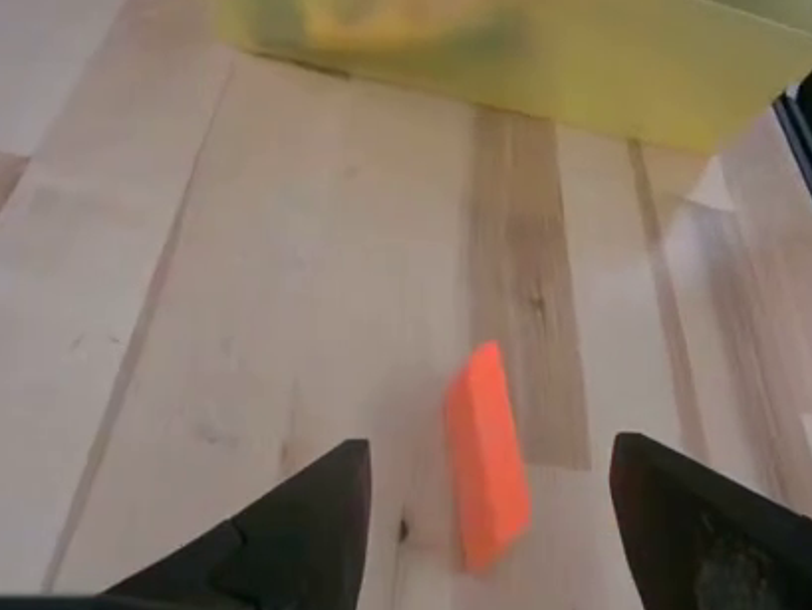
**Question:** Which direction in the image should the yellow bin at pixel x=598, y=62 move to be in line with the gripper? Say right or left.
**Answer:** left

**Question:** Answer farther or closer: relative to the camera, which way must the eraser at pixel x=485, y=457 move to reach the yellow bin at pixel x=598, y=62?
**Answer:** farther

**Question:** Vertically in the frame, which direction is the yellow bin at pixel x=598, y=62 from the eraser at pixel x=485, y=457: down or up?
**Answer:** up

